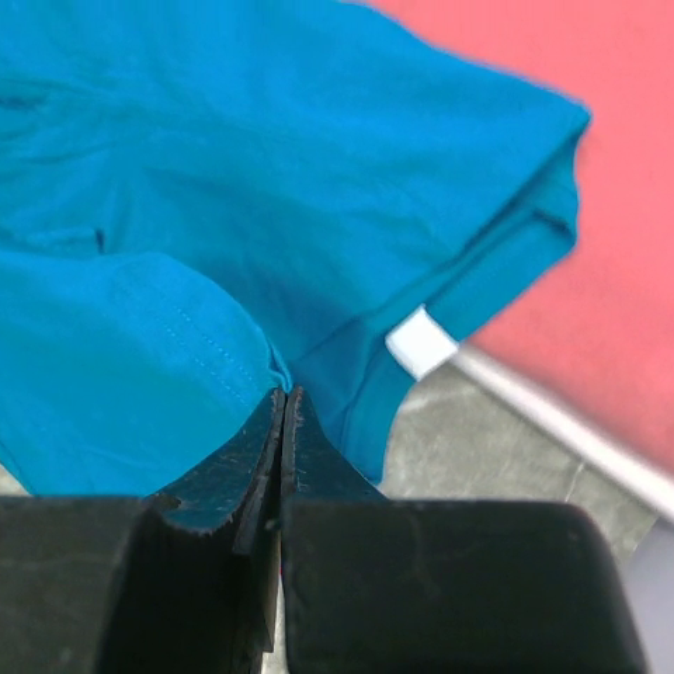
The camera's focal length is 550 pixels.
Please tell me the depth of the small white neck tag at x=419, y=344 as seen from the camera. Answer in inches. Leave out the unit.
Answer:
9.3
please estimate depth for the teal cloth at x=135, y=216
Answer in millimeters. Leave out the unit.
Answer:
253
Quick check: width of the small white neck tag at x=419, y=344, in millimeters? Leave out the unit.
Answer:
25
